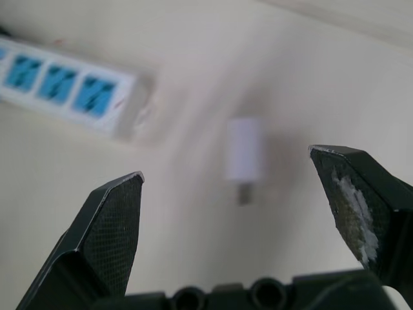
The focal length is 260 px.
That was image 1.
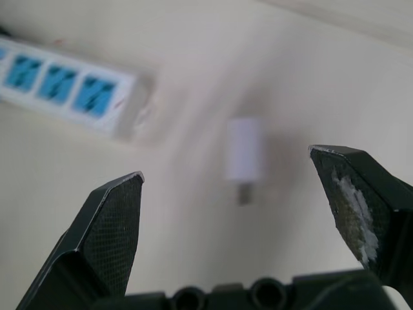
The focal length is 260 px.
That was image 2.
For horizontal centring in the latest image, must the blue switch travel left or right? right
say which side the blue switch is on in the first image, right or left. left
